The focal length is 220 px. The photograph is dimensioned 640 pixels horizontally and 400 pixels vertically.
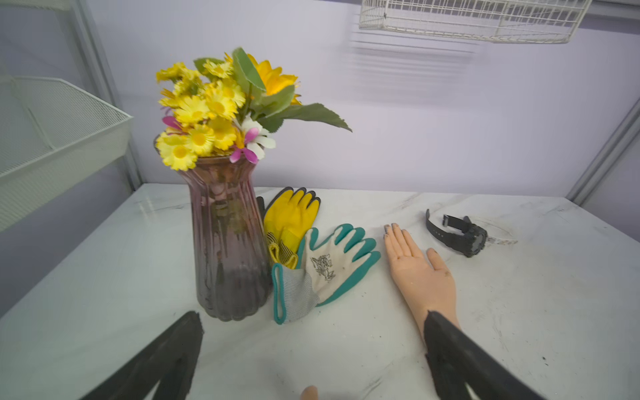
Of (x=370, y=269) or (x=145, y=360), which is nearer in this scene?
(x=145, y=360)

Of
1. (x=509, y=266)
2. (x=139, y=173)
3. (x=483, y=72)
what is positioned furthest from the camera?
(x=139, y=173)

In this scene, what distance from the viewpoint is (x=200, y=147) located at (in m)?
0.152

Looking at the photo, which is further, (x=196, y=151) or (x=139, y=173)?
(x=139, y=173)

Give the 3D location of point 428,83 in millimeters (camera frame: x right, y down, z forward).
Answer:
(246, -231, 487)

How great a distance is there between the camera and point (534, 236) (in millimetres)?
474

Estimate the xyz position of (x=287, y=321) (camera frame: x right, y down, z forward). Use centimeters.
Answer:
(-3.3, 14.1, 27.0)

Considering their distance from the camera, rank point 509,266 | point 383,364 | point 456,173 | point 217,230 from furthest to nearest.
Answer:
1. point 456,173
2. point 509,266
3. point 383,364
4. point 217,230

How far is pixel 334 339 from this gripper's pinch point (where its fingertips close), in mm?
221

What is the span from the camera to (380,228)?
0.459 metres

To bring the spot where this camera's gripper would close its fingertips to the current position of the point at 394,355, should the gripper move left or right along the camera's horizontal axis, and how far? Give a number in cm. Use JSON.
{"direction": "right", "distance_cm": 9.6}

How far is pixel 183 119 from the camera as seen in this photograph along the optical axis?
0.144 m

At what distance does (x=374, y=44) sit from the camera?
447mm

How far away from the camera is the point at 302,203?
47.1cm

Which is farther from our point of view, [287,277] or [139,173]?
[139,173]

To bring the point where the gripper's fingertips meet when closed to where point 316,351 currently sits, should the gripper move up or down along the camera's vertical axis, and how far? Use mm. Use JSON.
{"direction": "down", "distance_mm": 123}

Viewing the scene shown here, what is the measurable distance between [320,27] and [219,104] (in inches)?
14.77

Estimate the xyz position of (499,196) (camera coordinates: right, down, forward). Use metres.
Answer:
(0.497, -0.002, 0.603)

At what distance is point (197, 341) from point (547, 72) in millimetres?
744

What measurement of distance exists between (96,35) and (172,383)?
592 mm

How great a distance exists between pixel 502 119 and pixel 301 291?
0.596 metres

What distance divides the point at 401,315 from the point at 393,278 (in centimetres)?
4.9

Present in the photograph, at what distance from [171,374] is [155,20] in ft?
1.800

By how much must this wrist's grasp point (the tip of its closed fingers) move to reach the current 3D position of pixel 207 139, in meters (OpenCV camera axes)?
(-0.074, -0.087, 0.058)

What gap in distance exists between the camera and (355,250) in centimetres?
37.2

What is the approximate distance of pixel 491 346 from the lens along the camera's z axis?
28.6cm

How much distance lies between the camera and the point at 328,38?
0.438 m
